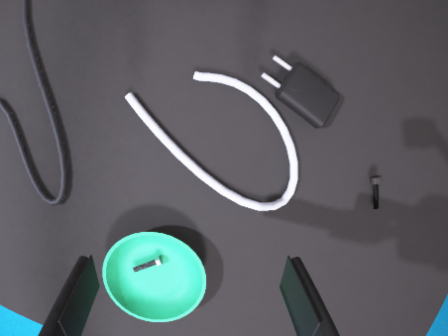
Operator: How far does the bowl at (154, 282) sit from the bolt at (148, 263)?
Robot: 23 mm
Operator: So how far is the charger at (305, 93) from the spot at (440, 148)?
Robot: 197 mm
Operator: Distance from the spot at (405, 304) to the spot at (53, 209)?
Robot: 418 mm
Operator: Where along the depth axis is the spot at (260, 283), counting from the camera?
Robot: 228 mm
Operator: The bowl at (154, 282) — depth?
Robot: 214 mm
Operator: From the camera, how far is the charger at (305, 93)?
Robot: 200 mm
